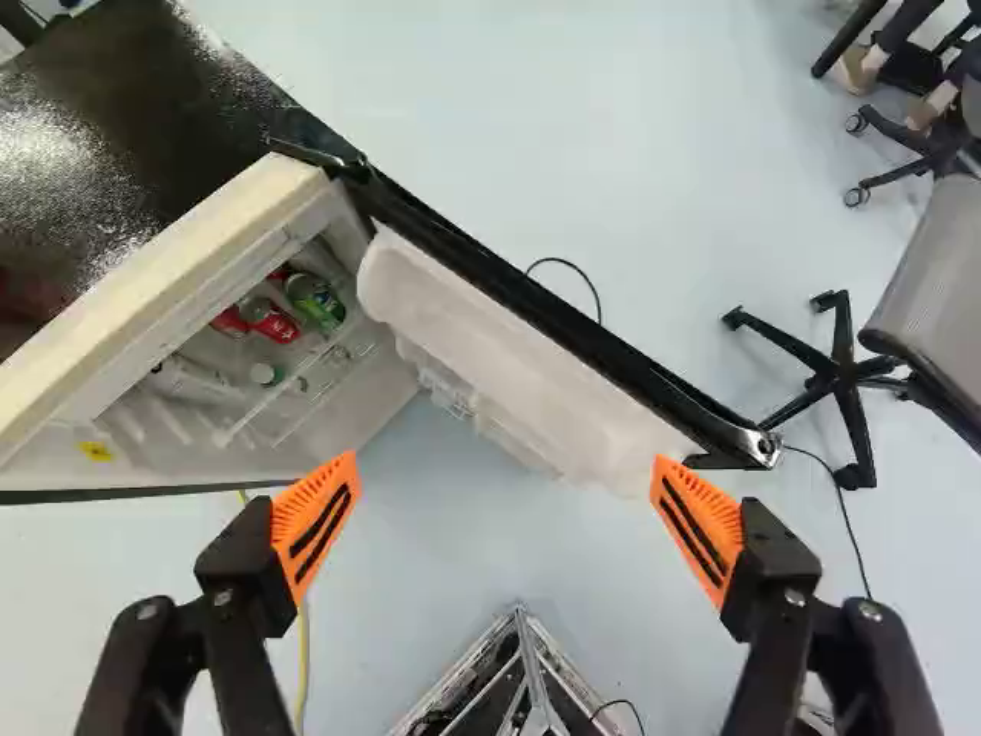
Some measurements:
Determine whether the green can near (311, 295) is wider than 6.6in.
no
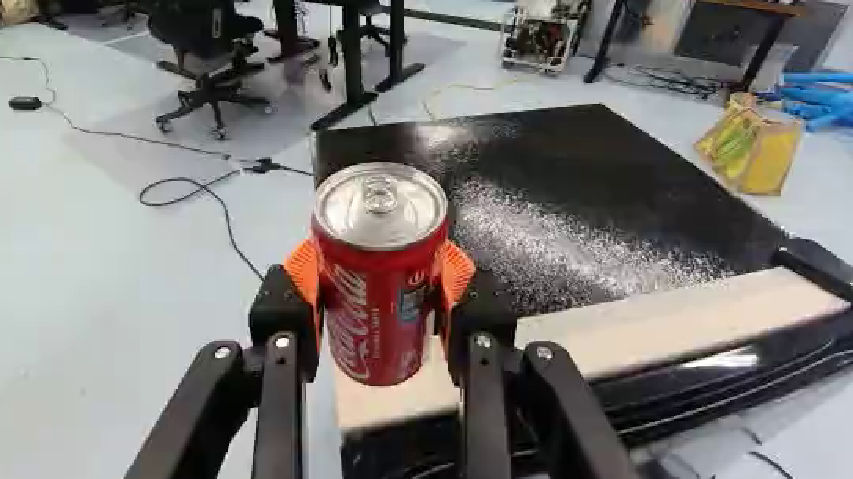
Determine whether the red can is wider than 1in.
yes
